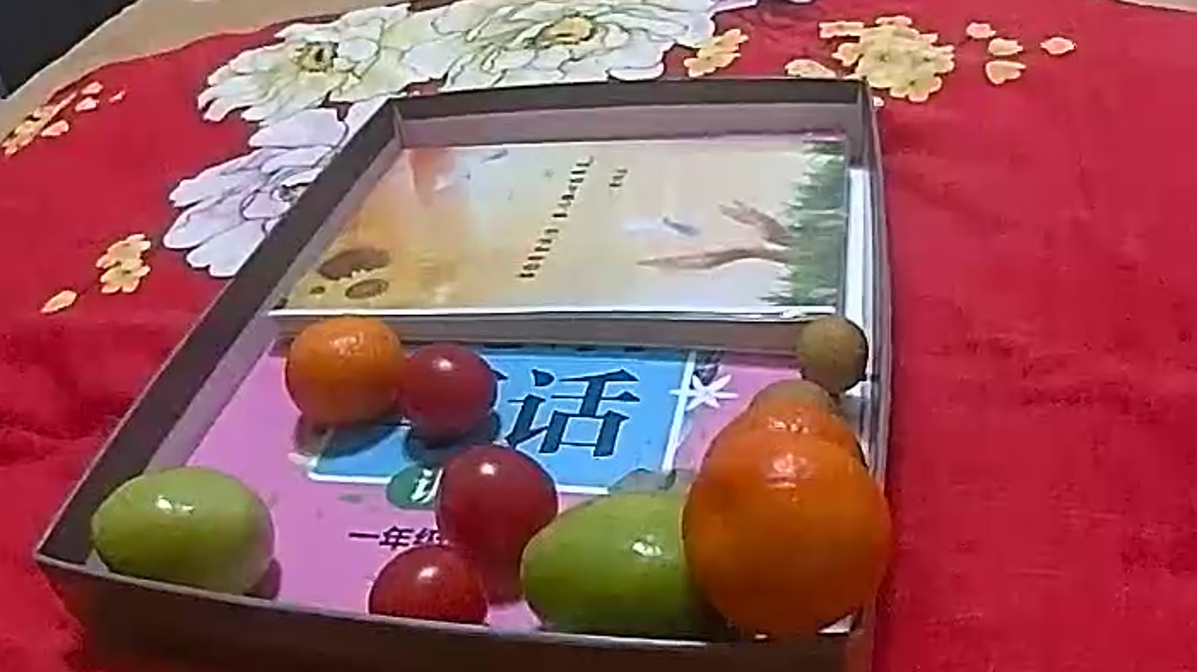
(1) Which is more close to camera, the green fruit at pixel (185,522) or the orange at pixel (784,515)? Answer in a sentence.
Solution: In this photo, of the green fruit at pixel (185,522) and the orange at pixel (784,515), the one closer to the camera is the orange.
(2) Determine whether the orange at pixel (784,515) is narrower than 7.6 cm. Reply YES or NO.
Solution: YES
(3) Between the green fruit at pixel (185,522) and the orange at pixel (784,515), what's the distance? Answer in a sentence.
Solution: The distance of the green fruit at pixel (185,522) from the orange at pixel (784,515) is about 159 mm.
